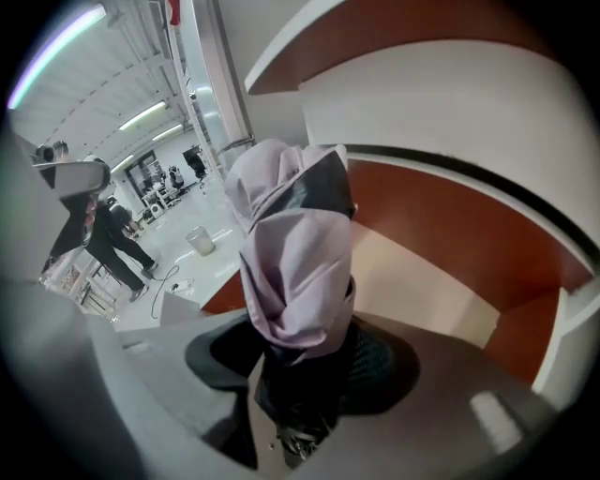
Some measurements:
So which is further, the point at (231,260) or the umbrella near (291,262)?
the point at (231,260)
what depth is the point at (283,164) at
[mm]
72mm
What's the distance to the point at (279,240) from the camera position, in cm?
6.3cm
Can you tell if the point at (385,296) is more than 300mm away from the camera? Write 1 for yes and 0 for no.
0
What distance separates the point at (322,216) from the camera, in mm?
63mm
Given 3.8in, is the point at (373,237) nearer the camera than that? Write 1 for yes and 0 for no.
0
